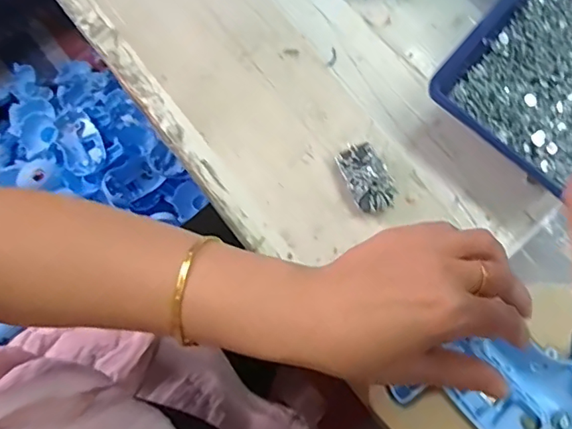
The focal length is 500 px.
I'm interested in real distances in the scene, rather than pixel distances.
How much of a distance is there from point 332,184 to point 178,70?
160 millimetres

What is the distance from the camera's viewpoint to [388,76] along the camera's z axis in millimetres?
406

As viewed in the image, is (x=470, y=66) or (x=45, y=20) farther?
(x=45, y=20)

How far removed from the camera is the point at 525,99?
1.190 ft

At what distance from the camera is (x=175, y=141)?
1.352 ft

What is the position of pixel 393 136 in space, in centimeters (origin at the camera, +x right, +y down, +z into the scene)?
(8.8, -6.4, 39.6)

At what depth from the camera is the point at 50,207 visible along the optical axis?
0.307 m

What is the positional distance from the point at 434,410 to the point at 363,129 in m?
0.209

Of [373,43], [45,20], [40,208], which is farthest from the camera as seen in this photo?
[45,20]

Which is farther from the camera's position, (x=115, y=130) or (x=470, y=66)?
(x=115, y=130)

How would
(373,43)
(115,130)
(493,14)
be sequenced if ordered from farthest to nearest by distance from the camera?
(115,130)
(373,43)
(493,14)

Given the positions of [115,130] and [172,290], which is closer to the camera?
[172,290]

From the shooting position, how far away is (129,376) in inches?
16.53

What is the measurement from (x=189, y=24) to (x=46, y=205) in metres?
0.203

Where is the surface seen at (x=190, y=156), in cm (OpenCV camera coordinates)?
(-7.2, -4.7, 40.9)

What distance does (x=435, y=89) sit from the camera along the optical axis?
13.48 inches

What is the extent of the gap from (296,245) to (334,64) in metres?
0.154

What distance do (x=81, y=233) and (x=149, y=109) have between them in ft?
0.519

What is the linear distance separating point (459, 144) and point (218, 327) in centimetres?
23.9

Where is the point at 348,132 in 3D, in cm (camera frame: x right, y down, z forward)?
(5.2, -6.7, 39.9)

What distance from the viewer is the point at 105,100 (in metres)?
1.154

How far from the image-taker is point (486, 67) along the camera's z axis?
1.202 feet

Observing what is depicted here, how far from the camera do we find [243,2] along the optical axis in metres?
0.426
